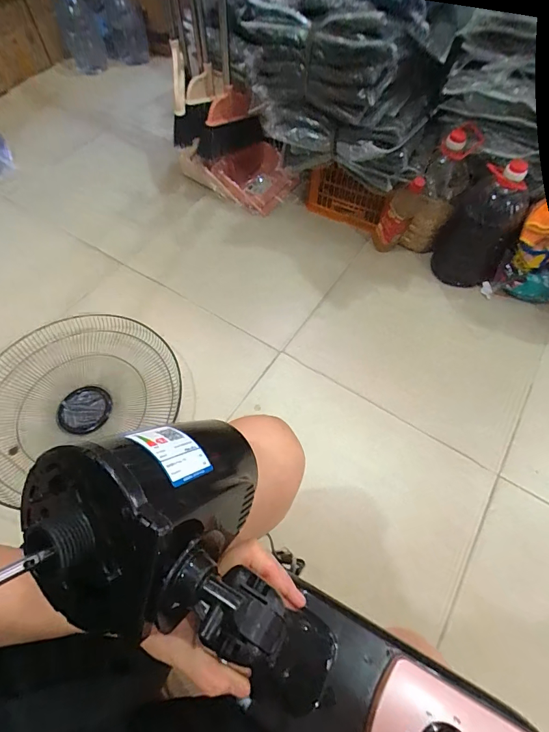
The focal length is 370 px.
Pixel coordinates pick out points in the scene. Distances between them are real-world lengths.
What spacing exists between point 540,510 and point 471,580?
229 mm

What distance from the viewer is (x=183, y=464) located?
0.258 meters

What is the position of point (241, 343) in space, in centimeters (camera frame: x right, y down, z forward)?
(-9.6, -6.4, 106.6)

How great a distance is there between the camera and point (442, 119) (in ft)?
3.346

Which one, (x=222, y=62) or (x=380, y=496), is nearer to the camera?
(x=380, y=496)

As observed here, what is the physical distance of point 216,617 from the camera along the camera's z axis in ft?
0.682

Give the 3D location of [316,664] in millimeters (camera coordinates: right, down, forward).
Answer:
(34, 244, 303)

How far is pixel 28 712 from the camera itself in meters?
0.284

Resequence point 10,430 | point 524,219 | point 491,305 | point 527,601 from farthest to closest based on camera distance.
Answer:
point 491,305 > point 524,219 > point 10,430 > point 527,601

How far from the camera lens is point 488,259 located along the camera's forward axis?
106.5 centimetres

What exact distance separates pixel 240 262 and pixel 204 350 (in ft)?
1.204

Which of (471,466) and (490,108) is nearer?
(471,466)

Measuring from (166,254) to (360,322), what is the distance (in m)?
0.707

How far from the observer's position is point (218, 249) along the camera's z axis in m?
1.244

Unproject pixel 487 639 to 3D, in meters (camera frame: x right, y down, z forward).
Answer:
(0.408, 0.524, 0.712)

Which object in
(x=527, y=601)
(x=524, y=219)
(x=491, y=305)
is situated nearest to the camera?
(x=527, y=601)

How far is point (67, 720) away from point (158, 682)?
4.00 inches

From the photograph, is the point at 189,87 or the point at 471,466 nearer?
the point at 471,466

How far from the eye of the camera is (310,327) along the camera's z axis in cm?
106.8

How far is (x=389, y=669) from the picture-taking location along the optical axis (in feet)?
0.963

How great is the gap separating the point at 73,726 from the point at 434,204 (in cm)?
125.6

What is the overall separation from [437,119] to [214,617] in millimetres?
1263

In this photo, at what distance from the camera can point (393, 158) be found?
99.0cm
